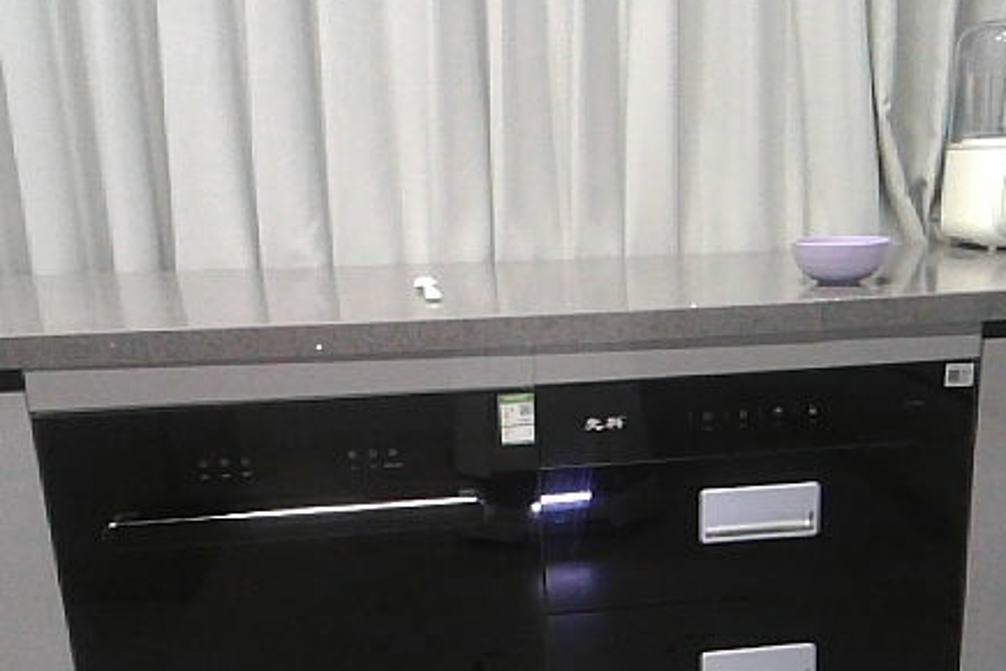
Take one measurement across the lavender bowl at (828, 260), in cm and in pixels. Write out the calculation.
Physical size ≈ 11.2 cm
Edges: (796, 260), (882, 260)
Size in the image = 882 − 796 = 86 px
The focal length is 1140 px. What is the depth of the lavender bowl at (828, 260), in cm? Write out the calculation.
Distance from the camera = focal length × physical size / size in the image = 1140 × 11.2 / 86 = 148.5 cm
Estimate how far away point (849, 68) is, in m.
1.964
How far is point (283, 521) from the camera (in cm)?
140.2
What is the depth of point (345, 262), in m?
1.929
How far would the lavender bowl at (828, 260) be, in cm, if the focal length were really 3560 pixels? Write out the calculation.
Distance from the camera = focal length × physical size / size in the image = 3560 × 11.2 / 86 = 463.6 cm
